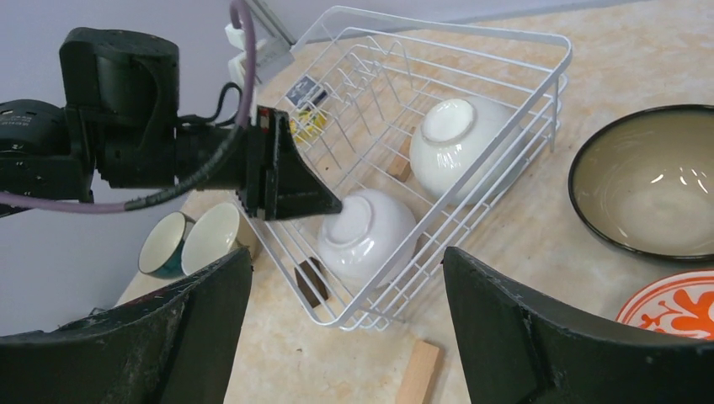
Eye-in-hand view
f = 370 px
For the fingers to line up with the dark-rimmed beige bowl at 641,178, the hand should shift two hundred forty millimetres right.
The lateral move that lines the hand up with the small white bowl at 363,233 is ten millimetres right.
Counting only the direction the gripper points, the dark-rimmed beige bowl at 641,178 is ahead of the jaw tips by one hundred twenty-eight millimetres.
